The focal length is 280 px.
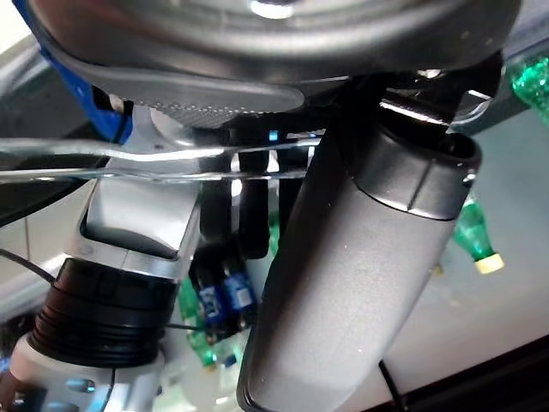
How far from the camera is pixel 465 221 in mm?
403

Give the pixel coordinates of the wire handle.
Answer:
(171, 154)

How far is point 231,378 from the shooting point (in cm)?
62.6

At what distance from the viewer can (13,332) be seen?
0.515 meters
